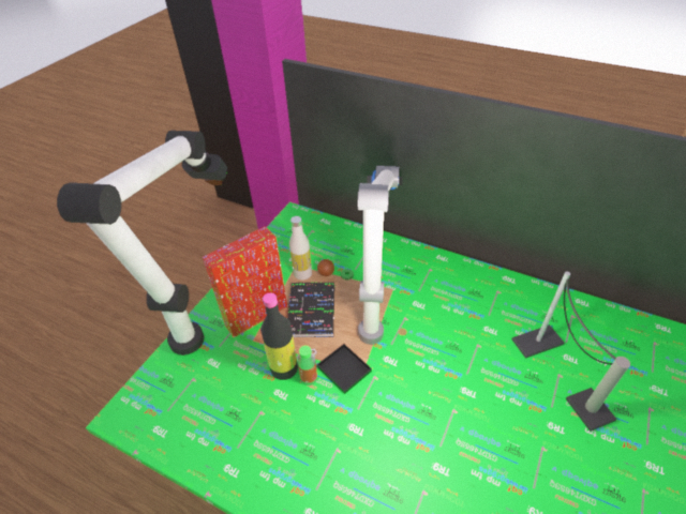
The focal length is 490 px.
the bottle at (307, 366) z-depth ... 124 centimeters
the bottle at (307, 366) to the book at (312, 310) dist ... 26 centimeters
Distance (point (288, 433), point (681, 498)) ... 90 centimeters
